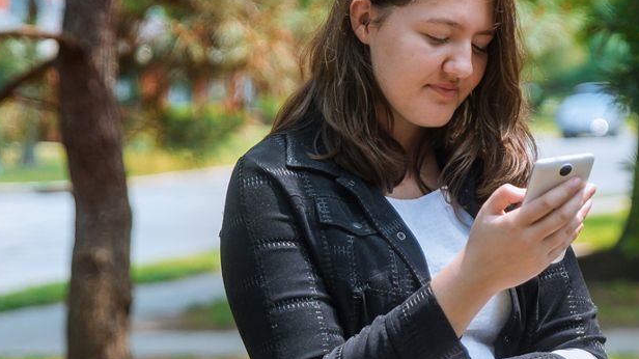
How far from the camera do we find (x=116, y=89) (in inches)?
223

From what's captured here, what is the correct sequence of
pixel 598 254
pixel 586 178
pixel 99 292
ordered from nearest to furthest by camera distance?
pixel 586 178
pixel 99 292
pixel 598 254

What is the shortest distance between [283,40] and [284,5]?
30 cm

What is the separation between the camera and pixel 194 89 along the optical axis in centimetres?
600

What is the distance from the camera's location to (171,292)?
10747 millimetres

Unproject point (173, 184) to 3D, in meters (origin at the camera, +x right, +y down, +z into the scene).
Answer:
(-2.74, 0.08, 23.44)

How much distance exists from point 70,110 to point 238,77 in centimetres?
81

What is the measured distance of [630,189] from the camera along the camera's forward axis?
4.28 metres

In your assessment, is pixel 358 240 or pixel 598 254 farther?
pixel 598 254

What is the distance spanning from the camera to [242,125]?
268 inches

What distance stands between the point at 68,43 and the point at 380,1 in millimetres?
3562

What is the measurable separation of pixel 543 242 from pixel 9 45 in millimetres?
5032

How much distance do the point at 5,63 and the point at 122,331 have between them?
157 centimetres

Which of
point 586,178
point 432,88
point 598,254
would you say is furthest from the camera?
point 598,254

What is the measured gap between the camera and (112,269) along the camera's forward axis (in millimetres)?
5165

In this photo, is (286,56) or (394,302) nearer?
(394,302)

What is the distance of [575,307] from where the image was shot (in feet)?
5.64

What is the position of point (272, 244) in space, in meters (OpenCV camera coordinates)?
(-0.06, 0.08, 1.55)

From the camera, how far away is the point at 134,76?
6.13m

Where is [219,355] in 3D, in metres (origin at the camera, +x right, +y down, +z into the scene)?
(-0.62, 1.10, 7.78)

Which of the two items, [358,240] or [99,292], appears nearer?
[358,240]

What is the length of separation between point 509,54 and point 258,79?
3.75m

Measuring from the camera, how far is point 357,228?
1604 mm
